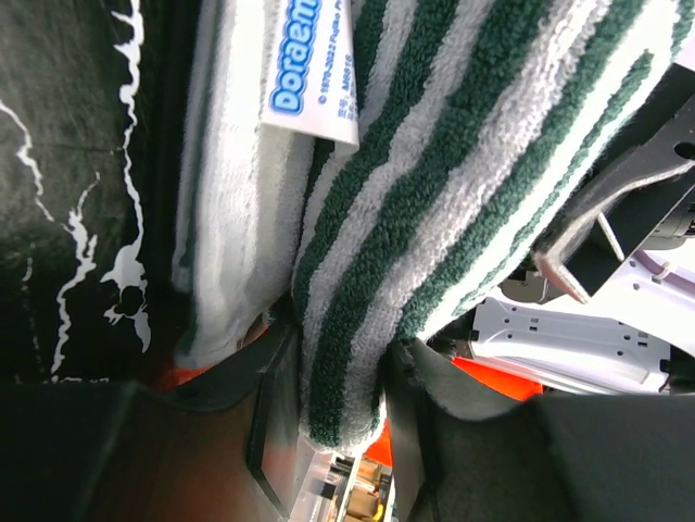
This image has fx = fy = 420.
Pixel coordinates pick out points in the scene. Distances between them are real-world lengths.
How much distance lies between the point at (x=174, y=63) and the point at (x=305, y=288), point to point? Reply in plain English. 6.4 centimetres or so.
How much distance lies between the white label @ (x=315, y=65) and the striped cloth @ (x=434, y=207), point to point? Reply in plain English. 4.1 centimetres or so.
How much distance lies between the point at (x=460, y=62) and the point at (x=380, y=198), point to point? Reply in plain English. 3.3 centimetres or so.
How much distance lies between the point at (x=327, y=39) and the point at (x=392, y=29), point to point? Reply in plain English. 1.4 centimetres or so.
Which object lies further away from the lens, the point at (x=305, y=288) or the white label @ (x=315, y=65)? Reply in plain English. Farther: the point at (x=305, y=288)
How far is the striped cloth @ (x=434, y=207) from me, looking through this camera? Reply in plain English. Somewhere near 9.6 centimetres.
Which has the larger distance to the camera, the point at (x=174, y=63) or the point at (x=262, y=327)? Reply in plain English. The point at (x=262, y=327) is deeper.
